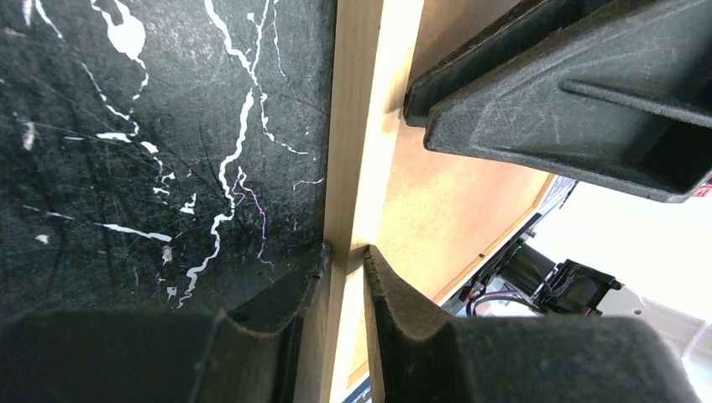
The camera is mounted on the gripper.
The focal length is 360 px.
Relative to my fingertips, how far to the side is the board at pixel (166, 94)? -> The lateral move that lines the hand up with the board at pixel (166, 94) is 3.4 cm to the left.
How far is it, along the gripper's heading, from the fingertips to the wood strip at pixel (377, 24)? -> The forward distance from the fingertips along the tool axis to the wood strip at pixel (377, 24) is 0.5 cm.
